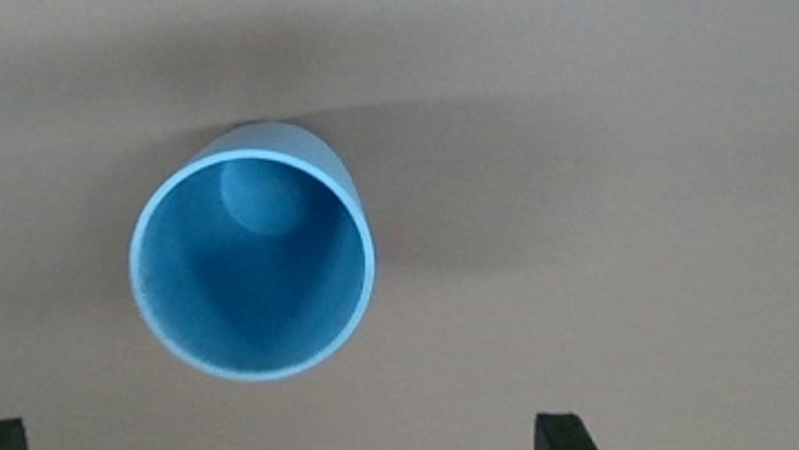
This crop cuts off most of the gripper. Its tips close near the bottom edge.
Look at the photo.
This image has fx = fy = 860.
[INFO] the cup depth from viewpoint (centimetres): 38
